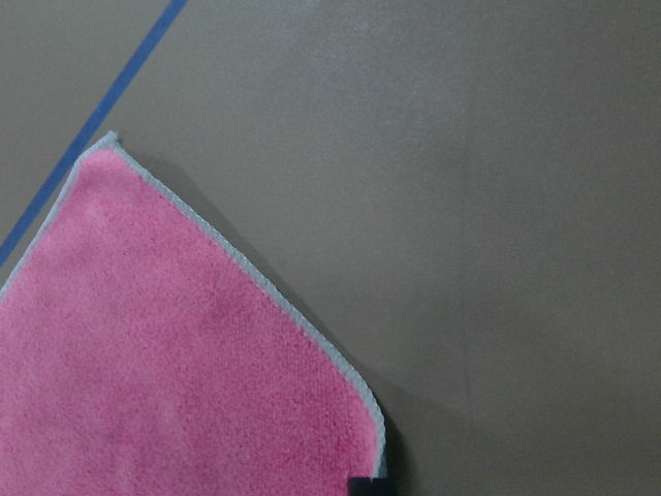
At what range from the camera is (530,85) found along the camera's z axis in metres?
0.186

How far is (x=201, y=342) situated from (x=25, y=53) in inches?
9.14

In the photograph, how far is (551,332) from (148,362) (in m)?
0.179

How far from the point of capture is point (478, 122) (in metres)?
0.191

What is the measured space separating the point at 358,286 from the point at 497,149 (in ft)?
0.256

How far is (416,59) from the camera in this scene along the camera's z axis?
205 millimetres

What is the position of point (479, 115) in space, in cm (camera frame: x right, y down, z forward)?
(6.0, -5.3, 19.1)

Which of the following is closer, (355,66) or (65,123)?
(355,66)

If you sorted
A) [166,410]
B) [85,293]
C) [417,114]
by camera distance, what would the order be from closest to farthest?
[417,114]
[166,410]
[85,293]

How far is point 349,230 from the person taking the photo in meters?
0.205

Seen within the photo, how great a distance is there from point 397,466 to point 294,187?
12.5 cm

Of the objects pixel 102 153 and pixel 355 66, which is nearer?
pixel 355 66

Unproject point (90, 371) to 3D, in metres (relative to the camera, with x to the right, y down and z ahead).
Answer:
(-0.122, 0.064, 0.242)

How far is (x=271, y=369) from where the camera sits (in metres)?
0.206

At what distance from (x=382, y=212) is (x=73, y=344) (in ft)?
0.578

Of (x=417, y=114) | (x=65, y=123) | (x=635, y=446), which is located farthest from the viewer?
(x=65, y=123)

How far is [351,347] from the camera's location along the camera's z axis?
0.649 ft

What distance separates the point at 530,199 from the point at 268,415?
0.453ft

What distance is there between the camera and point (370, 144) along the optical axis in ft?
0.680

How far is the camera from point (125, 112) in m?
0.263

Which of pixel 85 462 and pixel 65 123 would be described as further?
pixel 65 123

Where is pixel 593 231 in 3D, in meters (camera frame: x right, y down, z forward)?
(0.094, -0.005, 0.171)

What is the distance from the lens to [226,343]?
215mm
